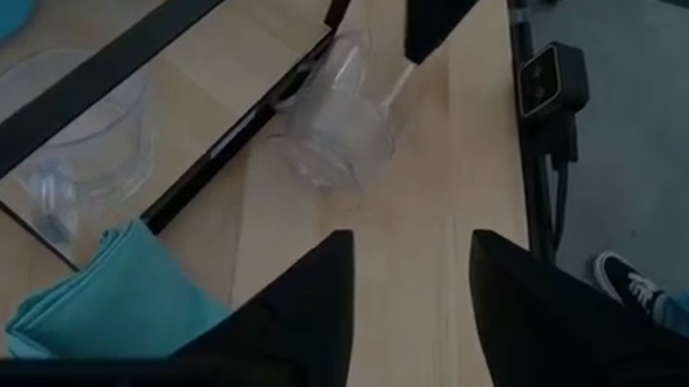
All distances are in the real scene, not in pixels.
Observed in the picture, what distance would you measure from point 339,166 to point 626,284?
1.211 metres

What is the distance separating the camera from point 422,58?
0.298 meters

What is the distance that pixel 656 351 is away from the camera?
0.060 m

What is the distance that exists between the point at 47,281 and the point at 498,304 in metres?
0.275

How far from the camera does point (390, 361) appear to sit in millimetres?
326

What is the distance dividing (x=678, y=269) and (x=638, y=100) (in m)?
0.558

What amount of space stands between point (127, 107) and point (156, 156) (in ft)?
0.108

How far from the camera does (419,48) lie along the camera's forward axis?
0.293 metres

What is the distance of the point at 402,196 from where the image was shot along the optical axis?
364 mm

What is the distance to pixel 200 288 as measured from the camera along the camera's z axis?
1.004 feet

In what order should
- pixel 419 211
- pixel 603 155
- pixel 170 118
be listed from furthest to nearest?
pixel 603 155 > pixel 419 211 > pixel 170 118

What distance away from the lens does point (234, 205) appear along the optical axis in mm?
333

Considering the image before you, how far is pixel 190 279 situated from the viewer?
30.5cm

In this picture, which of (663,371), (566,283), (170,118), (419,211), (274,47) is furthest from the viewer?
(419,211)

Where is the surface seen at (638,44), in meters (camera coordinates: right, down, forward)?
(1.016, -0.517, 1.781)

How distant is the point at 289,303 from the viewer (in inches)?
2.90

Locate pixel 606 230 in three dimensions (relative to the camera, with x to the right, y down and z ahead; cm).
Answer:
(73.5, 10.2, 147.6)

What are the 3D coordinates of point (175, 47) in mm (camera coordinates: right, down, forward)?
(-97, -84, 309)

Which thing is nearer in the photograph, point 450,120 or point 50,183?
point 50,183

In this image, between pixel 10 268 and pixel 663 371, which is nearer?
pixel 663 371

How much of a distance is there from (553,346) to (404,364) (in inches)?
10.63

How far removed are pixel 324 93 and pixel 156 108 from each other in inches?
4.64

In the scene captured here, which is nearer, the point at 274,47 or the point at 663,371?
the point at 663,371
